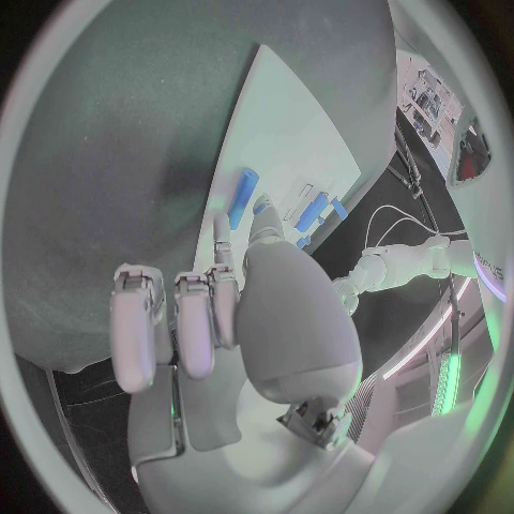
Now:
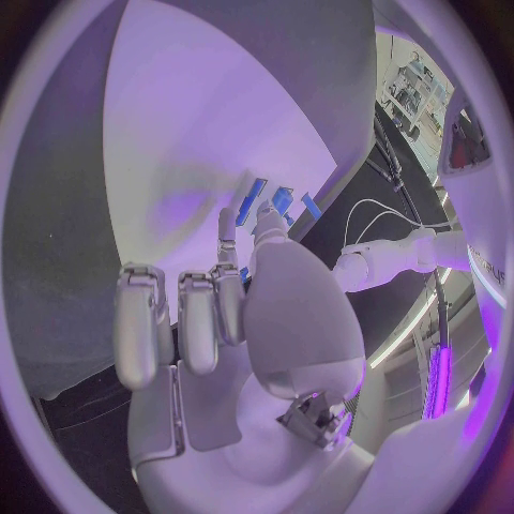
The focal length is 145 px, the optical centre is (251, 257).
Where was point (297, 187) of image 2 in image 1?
[329, 191]
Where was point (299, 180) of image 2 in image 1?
[329, 184]
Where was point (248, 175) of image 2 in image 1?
[300, 179]
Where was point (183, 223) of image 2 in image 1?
[252, 210]
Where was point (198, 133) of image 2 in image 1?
[279, 147]
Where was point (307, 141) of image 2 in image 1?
[341, 155]
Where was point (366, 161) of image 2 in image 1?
[388, 168]
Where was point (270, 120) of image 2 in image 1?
[319, 141]
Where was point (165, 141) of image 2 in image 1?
[260, 150]
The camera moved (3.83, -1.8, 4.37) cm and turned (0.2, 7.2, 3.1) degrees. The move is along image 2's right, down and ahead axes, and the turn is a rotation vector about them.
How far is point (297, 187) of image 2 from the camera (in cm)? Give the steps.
Same point in image 1: (329, 191)
Lens distortion: too large to triangulate
Depth by eye ≈ 22.4 cm
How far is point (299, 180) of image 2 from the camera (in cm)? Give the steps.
Same point in image 1: (329, 184)
Lens distortion: too large to triangulate
Depth by eye ≈ 21.0 cm
